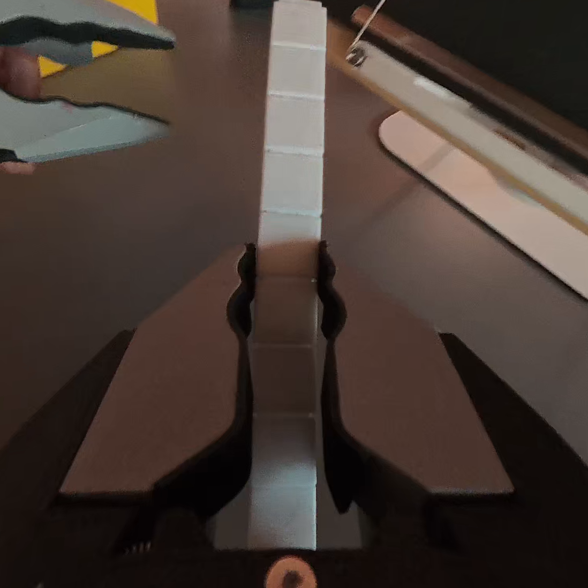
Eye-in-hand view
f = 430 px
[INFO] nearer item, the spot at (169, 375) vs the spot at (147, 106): spot at (169, 375)
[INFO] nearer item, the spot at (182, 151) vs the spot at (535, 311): spot at (535, 311)
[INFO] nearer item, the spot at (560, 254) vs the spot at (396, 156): spot at (560, 254)
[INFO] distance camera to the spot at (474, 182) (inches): 12.8
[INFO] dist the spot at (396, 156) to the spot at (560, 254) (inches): 5.4
